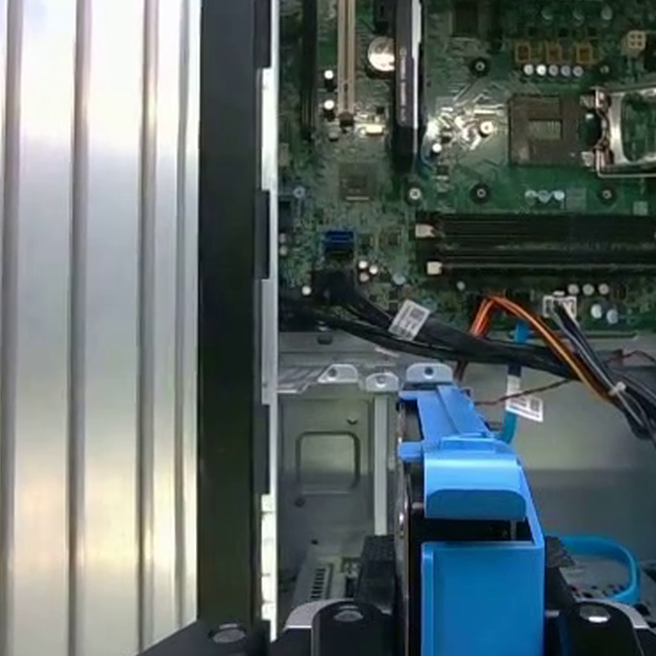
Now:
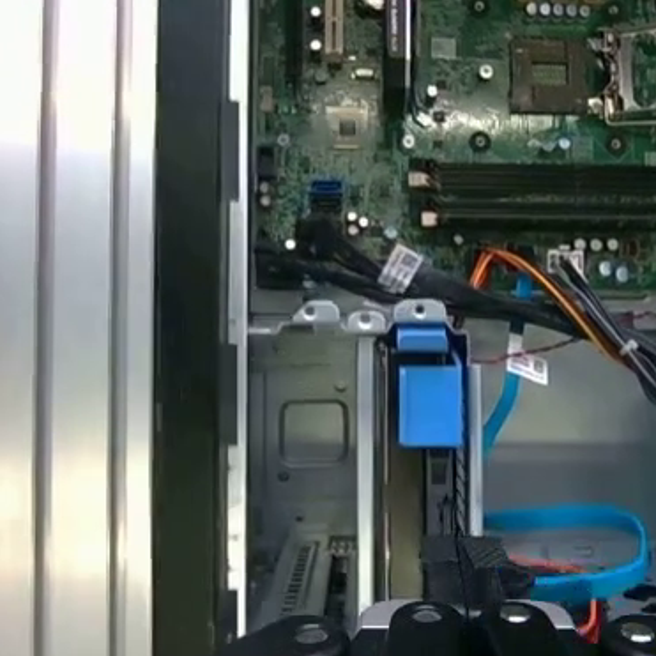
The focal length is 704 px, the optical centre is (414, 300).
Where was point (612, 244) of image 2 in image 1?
[603, 289]
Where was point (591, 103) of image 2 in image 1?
[584, 156]
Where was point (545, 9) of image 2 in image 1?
[541, 69]
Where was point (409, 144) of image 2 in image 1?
[415, 196]
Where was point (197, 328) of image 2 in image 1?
[235, 392]
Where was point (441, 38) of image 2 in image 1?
[444, 96]
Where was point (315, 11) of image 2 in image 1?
[328, 74]
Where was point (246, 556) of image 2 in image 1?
[277, 589]
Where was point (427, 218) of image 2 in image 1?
[432, 267]
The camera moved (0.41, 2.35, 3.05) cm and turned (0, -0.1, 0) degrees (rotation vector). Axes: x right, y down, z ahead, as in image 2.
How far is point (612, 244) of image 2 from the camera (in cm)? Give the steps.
Same point in image 1: (603, 289)
Lens distortion: small
Corrected for the turn = (603, 289) rotated by (0, 0.1, 0) degrees = (604, 289)
Disparity in y = 289 - 244 = 45 px
Pixels from centre = 289 - 300 = -11 px
Depth = (focal length * move down - pixels from centre * move ahead) / disparity = (704 * 2.35 - (-11) * 3.05) / 45 = (1654.4 - (-33.55)) / 45 = 1687.95 / 45 = 37.5 cm
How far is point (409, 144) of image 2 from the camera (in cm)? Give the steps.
Same point in image 1: (415, 196)
Lens distortion: small
Corrected for the turn = (415, 196) rotated by (0, 0.1, 0) degrees = (416, 196)
Disparity in y = 196 - 144 = 52 px
Pixels from centre = 196 - 300 = -104 px
Depth = (focal length * move down - pixels from centre * move ahead) / disparity = (704 * 2.35 - (-104) * 3.05) / 52 = (1654.4 - (-317.2)) / 52 = 1971.6 / 52 = 37.9 cm
